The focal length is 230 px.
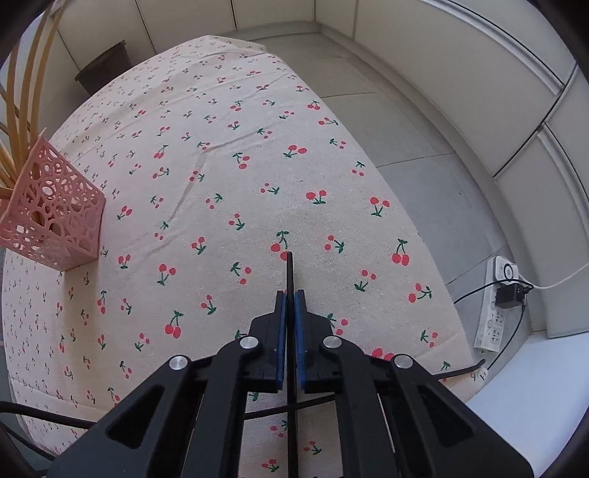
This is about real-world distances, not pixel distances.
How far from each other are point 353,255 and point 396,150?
1.602ft

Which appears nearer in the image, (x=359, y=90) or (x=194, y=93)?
(x=194, y=93)

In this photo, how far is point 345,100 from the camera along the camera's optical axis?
22.26 inches

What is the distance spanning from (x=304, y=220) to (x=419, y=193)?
0.427m

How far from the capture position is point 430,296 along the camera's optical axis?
122 mm

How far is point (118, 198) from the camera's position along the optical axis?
16.1 cm

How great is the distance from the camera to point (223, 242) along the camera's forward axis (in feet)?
0.462

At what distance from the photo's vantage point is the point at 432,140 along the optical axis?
20.04 inches

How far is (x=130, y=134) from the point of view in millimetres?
193

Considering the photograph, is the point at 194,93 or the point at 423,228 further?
the point at 423,228

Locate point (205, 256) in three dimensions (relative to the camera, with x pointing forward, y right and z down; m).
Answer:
(0.138, -0.054, 0.009)

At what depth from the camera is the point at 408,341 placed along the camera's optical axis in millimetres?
114

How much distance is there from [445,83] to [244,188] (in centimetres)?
60.3

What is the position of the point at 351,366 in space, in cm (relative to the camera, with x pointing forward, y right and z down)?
(6.6, 2.0, 4.1)

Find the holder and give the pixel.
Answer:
(52, 217)

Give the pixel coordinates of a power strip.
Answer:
[497, 309]

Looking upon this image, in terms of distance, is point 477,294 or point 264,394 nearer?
point 264,394

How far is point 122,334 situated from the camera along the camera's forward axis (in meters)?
0.120

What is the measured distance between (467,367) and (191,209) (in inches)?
8.95
